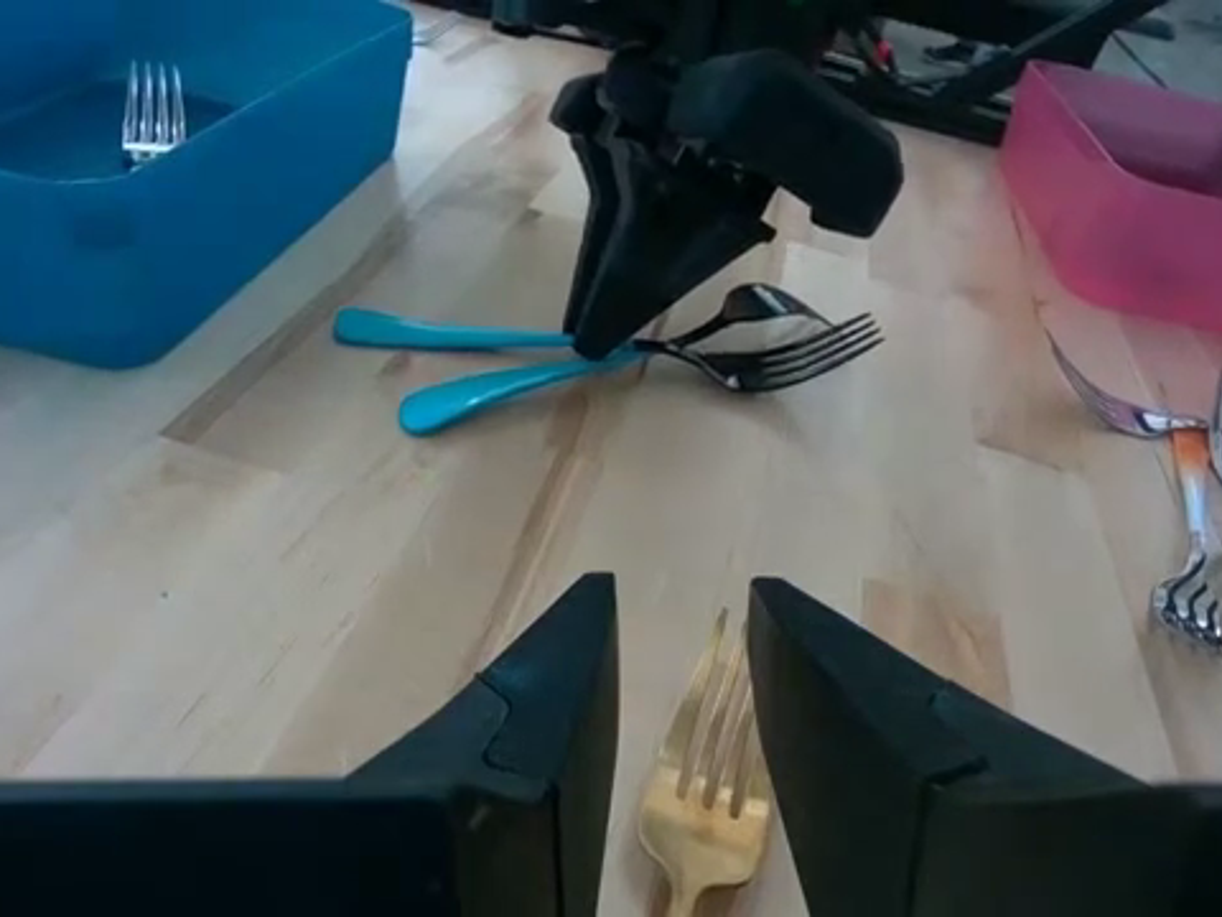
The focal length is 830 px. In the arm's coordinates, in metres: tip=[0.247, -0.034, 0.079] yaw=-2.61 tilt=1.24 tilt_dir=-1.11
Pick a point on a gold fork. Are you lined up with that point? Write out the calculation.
Gold fork: pixel (709, 790)
Spot straight below the gripper: (572, 907)
Offset right in the picture ~ 0.029 m
Offset up in the picture ~ 0.026 m
Picture right, in the arm's axes = (cos(yaw), sin(yaw)) = (cos(-2.61), sin(-2.61)) = (-0.862, -0.507)
Picture up, in the arm's axes = (-sin(yaw), cos(yaw)) = (0.507, -0.862)
Move = offset right * picture right + offset up * picture up = 0.029 * (-0.862, -0.507) + 0.026 * (0.507, -0.862) = (-0.012, -0.037) m
New position = tip + move = (0.247, -0.034) + (-0.012, -0.037) = (0.235, -0.071) m
Length of the move = sqrt((-0.012)**2 + (-0.037)**2) = 0.039 m
Lined up (within 0.02 m)? 0.039 >= 0.02, so no
